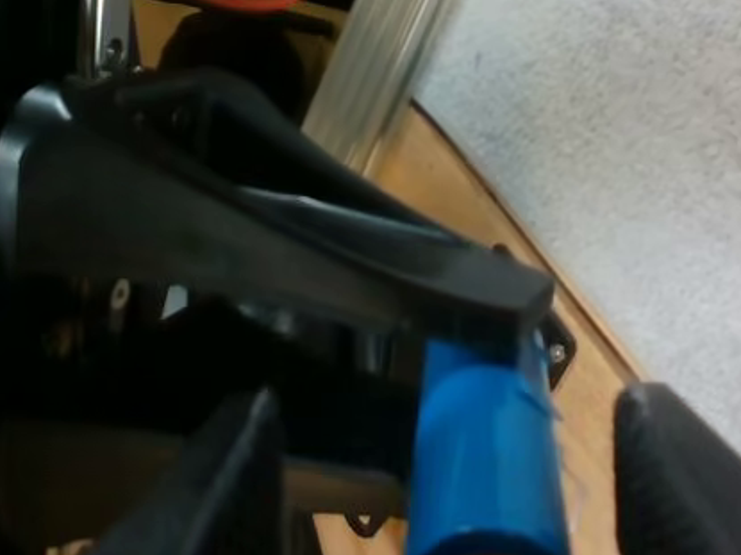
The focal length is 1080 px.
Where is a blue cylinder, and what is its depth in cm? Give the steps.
Location: (486, 461)
Endpoints: (415, 449), (556, 449)
Size in pixels = 556 − 415 = 141 px
Actual size ≈ 1.7 cm
Distance = focal length × actual size / size in pixels = 1080 × 1.7 / 141 = 13.0 cm
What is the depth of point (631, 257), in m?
0.469
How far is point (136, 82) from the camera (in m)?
0.171
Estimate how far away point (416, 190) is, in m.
0.630
